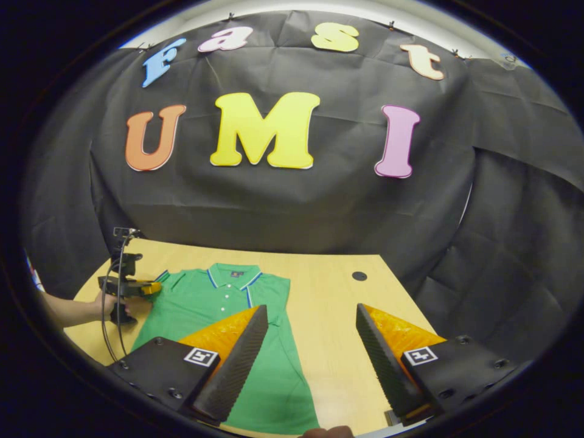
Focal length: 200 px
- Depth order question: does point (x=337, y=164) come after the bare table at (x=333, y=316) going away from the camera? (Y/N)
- Y
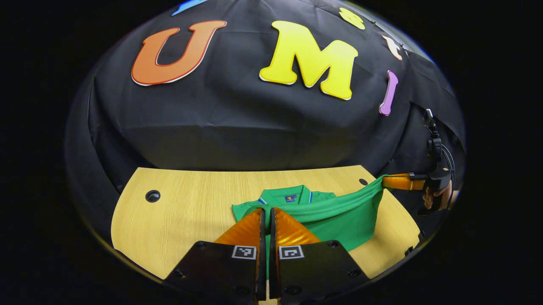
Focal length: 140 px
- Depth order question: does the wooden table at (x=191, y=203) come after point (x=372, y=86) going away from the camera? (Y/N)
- N
